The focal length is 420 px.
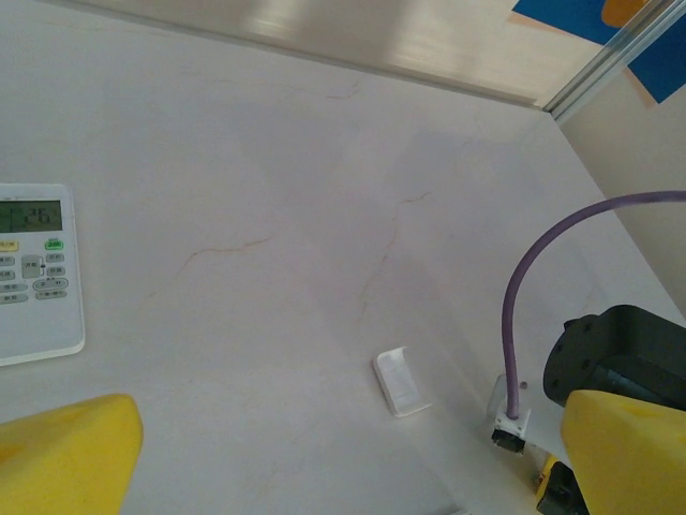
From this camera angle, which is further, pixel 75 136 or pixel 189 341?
pixel 75 136

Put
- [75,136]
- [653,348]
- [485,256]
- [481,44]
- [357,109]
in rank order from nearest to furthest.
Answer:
[653,348] → [75,136] → [485,256] → [357,109] → [481,44]

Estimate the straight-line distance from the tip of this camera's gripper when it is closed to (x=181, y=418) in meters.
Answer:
0.23

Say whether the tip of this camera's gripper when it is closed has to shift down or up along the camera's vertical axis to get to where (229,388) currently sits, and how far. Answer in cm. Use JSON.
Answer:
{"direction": "down", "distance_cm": 6.1}

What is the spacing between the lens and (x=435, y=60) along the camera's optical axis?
0.67 m

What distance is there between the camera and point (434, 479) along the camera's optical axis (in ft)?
1.10

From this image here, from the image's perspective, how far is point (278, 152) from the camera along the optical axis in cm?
44.8

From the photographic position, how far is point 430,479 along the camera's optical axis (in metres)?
0.33

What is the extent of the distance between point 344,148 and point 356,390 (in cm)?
28.1

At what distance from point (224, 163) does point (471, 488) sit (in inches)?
14.33

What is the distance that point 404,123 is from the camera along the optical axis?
0.58 metres

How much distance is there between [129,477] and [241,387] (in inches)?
8.88

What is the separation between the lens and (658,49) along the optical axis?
71.8cm

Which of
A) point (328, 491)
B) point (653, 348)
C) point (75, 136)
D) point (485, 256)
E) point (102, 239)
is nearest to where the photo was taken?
point (653, 348)

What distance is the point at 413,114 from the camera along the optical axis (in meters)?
0.60

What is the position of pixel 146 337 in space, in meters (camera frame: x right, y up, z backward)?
(-0.141, -0.057, -0.299)

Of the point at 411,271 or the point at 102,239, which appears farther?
the point at 411,271

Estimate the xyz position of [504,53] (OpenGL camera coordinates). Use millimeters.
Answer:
(269, 341, -700)

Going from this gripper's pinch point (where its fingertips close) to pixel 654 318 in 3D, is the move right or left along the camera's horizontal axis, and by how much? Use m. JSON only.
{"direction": "right", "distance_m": 0.164}

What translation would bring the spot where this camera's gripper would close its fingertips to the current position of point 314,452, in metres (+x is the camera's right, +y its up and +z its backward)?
(-0.023, -0.108, -0.214)

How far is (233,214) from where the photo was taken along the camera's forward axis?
0.38 m

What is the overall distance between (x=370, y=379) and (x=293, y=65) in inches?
15.84

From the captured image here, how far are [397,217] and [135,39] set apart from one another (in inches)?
13.39

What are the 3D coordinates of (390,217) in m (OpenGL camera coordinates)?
(0.052, 0.044, -0.470)

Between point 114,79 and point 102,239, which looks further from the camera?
point 114,79

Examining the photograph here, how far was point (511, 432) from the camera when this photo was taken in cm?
30.5

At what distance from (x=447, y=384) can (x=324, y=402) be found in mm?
125
